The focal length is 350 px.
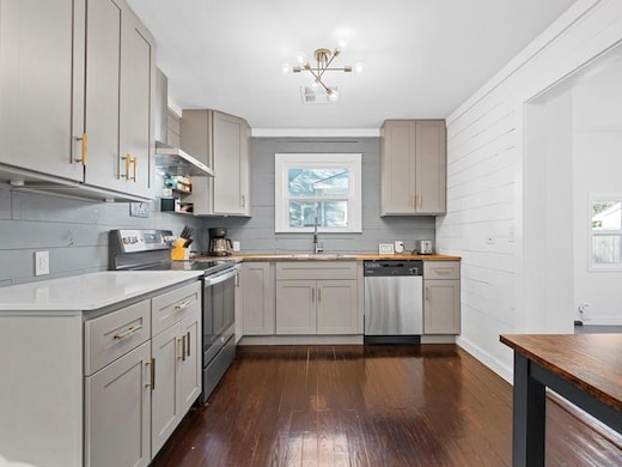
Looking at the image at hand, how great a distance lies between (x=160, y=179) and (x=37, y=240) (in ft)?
5.32

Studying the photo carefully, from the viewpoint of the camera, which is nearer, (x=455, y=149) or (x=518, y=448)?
(x=518, y=448)

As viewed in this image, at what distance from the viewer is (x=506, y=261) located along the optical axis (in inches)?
110

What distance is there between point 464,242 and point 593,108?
7.19 feet

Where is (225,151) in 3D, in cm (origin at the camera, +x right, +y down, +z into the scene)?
(-96, -92, 392)

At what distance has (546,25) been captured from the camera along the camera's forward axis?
223cm

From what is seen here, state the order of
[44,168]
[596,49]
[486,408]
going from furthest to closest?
[486,408]
[596,49]
[44,168]

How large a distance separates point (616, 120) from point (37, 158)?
574 centimetres

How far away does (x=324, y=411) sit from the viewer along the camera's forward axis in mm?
2314

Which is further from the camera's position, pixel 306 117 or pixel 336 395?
pixel 306 117

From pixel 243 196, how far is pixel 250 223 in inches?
16.9

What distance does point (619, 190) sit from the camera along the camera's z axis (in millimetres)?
4715

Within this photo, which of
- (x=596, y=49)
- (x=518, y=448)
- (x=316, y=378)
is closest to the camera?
(x=518, y=448)

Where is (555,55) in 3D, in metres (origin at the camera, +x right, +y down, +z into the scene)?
(1.59, -1.15, 2.23)

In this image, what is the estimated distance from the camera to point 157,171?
10.4 ft

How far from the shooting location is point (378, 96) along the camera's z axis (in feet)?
11.0

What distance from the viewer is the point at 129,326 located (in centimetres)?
145

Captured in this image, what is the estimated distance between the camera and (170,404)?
6.10ft

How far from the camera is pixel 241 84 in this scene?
3121mm

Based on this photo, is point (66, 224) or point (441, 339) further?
point (441, 339)

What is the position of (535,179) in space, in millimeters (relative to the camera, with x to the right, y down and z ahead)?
(1673, -405, 2558)

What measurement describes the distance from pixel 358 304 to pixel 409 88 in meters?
2.22

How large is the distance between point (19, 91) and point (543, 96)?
2963 mm
